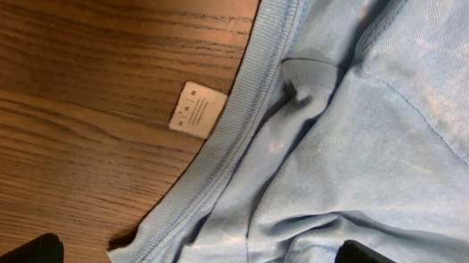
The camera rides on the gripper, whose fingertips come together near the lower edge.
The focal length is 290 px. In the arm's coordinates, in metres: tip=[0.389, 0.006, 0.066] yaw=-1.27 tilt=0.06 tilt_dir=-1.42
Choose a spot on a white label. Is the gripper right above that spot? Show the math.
White label: at (201, 104)
Spot straight below the gripper: (191, 149)
Error right in the picture ≈ 0.005 m
Error up in the picture ≈ 0.027 m
Picture right, in the arm's axes = (cos(yaw), sin(yaw)) = (cos(-1.27), sin(-1.27)) = (0.296, -0.955)
Picture up, in the arm's axes = (-sin(yaw), cos(yaw)) = (0.955, 0.296)
Move = error right × picture right + error up × picture up = 0.005 × (0.296, -0.955) + 0.027 × (0.955, 0.296) = (0.027, 0.003) m
Goal = tip + move = (0.389, 0.006) + (0.027, 0.003) = (0.416, 0.009) m
Distance to move = √(0.027² + 0.003²) = 0.027 m
Lined up (within 0.02 m)? 0.027 ≥ 0.02, so no
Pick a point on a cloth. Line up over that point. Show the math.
Cloth: at (339, 160)
Spot straight below the gripper: (191, 149)
Error right in the picture ≈ 0.086 m
Error up in the picture ≈ -0.008 m
Picture right, in the arm's axes = (cos(yaw), sin(yaw)) = (cos(-1.27), sin(-1.27)) = (0.296, -0.955)
Picture up, in the arm's axes = (-sin(yaw), cos(yaw)) = (0.955, 0.296)
Move = error right × picture right + error up × picture up = 0.086 × (0.296, -0.955) + (-0.008) × (0.955, 0.296) = (0.018, -0.084) m
Goal = tip + move = (0.389, 0.006) + (0.018, -0.084) = (0.407, -0.078) m
Distance to move = √(0.018² + (-0.084)²) = 0.086 m
Already lined up (within 0.02 m)? 0.086 ≥ 0.02, so no
